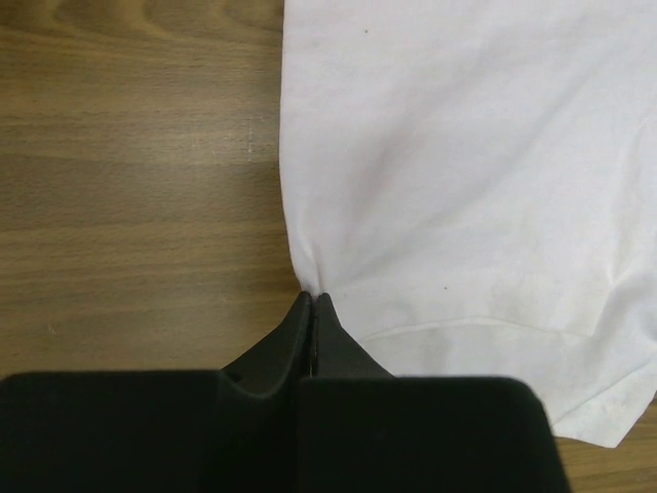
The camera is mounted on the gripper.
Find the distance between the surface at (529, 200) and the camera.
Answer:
20.1 cm
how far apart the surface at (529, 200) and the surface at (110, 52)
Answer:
20.6 cm
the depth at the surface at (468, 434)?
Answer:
3.1 cm
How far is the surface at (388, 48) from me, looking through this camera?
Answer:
17.9 cm
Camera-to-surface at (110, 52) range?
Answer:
17.1 cm
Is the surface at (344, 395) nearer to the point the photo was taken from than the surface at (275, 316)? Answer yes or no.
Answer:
yes
